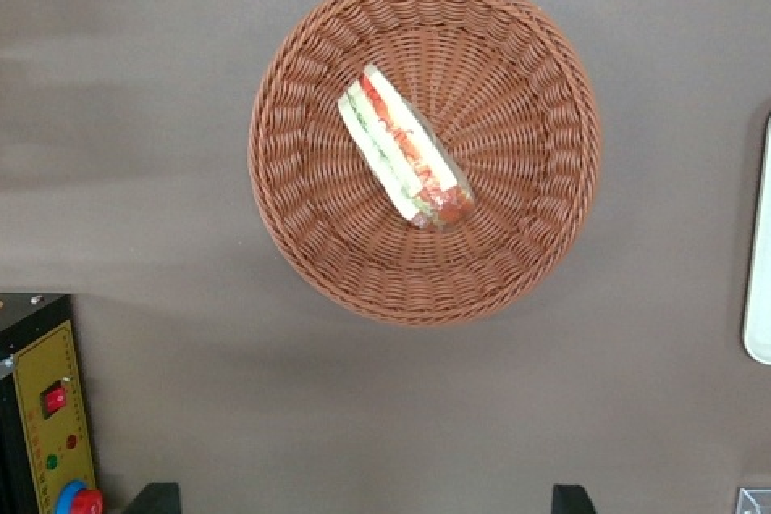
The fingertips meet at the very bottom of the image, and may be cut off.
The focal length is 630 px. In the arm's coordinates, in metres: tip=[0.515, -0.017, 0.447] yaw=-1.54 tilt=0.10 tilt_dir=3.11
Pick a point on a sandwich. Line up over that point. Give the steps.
Sandwich: at (404, 147)
Where the gripper would land: (404, 226)
Error right in the picture ≈ 0.003 m
Error up in the picture ≈ 0.075 m
Picture right, in the arm's axes = (cos(yaw), sin(yaw)) = (cos(-1.54), sin(-1.54)) = (0.031, -1.000)
Picture up, in the arm's axes = (-sin(yaw), cos(yaw)) = (1.000, 0.031)
Move = error right · picture right + error up · picture up = 0.003 · (0.031, -1.000) + 0.075 · (1.000, 0.031) = (0.075, -0.001) m
Goal = tip + move = (0.515, -0.017) + (0.075, -0.001) = (0.590, -0.018) m
Distance to move = √(0.075² + (-0.001)²) = 0.075 m
Lined up to begin with (within 0.02 m)? 0.075 ≥ 0.02, so no
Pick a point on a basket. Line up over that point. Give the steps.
Basket: at (301, 220)
Where the gripper would land: (404, 226)
Error right in the picture ≈ -0.093 m
Error up in the picture ≈ 0.010 m
Picture right, in the arm's axes = (cos(yaw), sin(yaw)) = (cos(-1.54), sin(-1.54)) = (0.031, -1.000)
Picture up, in the arm's axes = (-sin(yaw), cos(yaw)) = (1.000, 0.031)
Move = error right · picture right + error up · picture up = -0.093 · (0.031, -1.000) + 0.010 · (1.000, 0.031) = (0.007, 0.093) m
Goal = tip + move = (0.515, -0.017) + (0.007, 0.093) = (0.522, 0.076) m
Distance to move = √(0.007² + 0.093²) = 0.093 m
Lined up to begin with (within 0.02 m)? 0.093 ≥ 0.02, so no
